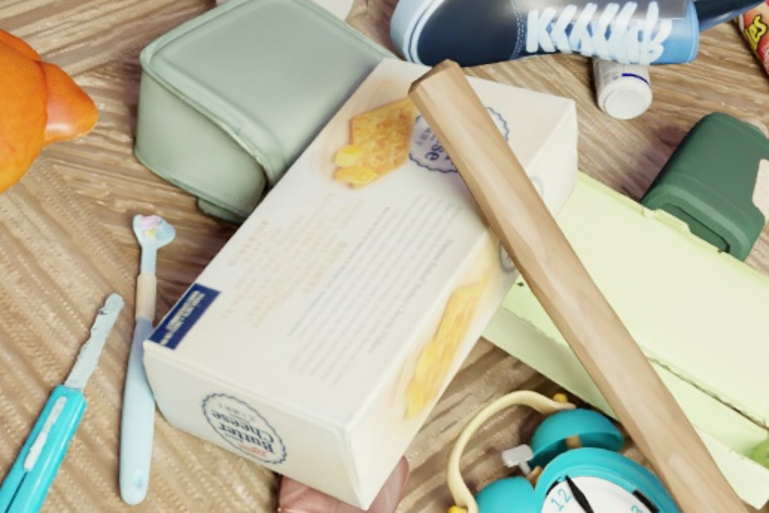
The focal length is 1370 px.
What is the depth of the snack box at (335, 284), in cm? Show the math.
Edge pixels: (483, 79), (237, 455)
True size across the line of sight ≈ 20.0 cm
Apparent size = √((483 - 237)² + (455 - 79)²) = 449 px
Depth = focal length × true size / apparent size = 1370 × 20.0 / 449 = 61.0 cm
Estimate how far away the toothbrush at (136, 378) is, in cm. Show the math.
Edge pixels: (154, 214), (135, 505)
True size across the line of sight ≈ 13.0 cm
Apparent size = √((154 - 135)² + (505 - 214)²) = 292 px
Depth = focal length × true size / apparent size = 1370 × 13.0 / 292 = 61.0 cm
